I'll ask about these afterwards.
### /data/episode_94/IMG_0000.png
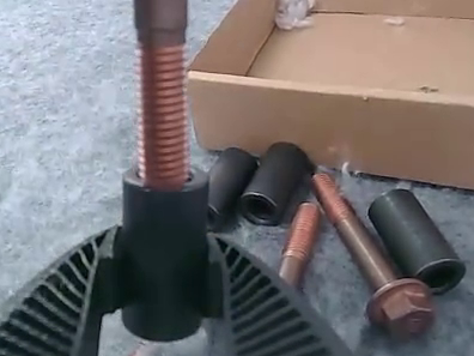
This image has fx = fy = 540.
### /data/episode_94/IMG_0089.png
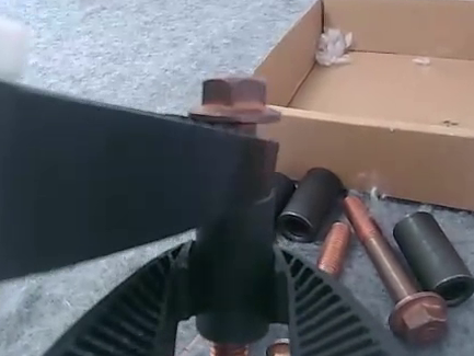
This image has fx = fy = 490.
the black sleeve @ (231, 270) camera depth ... 11.3 cm
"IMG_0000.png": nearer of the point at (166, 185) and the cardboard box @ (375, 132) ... The point at (166, 185)
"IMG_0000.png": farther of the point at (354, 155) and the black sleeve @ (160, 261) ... The point at (354, 155)
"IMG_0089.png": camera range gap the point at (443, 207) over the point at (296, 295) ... 11.5 cm
